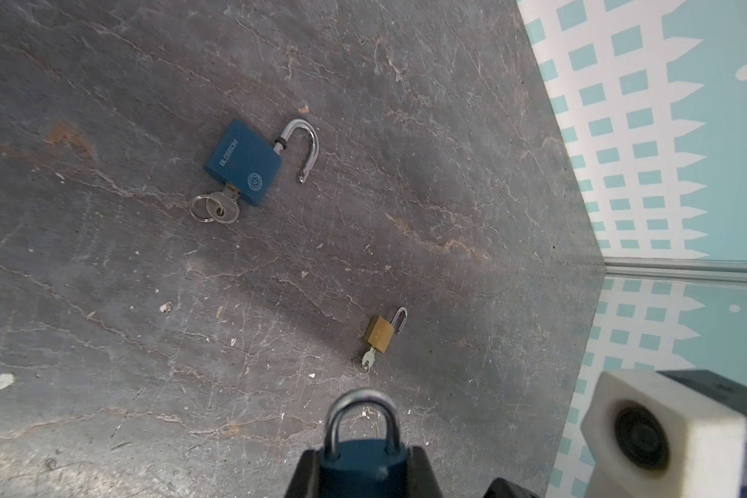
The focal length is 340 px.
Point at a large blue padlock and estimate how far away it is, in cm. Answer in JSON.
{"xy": [363, 465], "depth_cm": 8.4}
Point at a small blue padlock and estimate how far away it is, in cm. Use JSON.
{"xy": [242, 165], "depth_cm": 20.7}
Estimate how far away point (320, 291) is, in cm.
26.9
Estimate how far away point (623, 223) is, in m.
0.69
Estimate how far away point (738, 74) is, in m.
0.42
